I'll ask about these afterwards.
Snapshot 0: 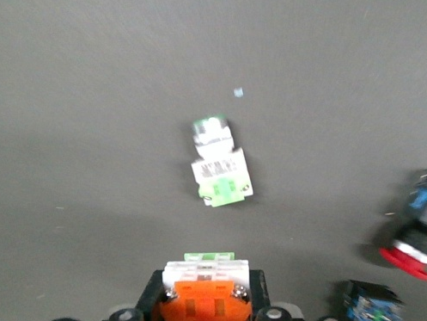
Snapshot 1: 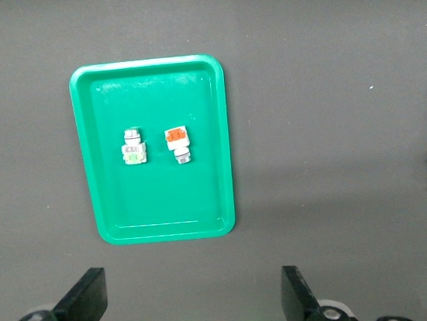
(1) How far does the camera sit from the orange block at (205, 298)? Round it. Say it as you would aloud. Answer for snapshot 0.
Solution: thirteen centimetres
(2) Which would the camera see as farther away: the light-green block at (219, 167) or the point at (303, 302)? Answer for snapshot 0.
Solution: the point at (303, 302)
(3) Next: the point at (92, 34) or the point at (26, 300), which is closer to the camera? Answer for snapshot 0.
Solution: the point at (92, 34)
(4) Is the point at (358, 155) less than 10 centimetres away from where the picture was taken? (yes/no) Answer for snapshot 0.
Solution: no
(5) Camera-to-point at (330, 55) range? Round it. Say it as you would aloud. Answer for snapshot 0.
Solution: twenty-four centimetres
